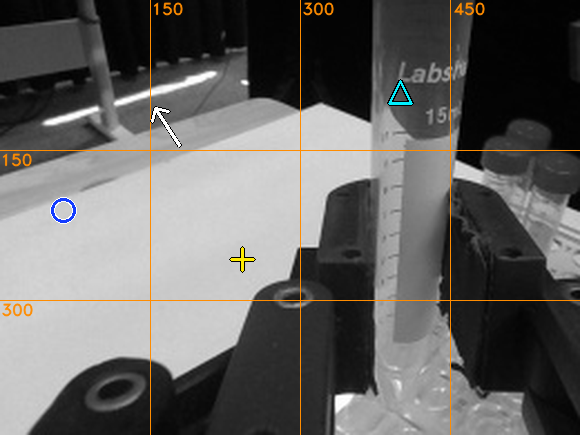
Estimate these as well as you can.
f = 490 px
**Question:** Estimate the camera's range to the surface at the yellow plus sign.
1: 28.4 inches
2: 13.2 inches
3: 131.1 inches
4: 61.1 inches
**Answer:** 2

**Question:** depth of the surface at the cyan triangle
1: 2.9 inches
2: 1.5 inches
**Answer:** 1

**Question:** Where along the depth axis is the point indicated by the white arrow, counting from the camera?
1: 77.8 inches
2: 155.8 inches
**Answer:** 1

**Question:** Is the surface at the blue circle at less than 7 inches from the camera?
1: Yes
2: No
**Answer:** 2

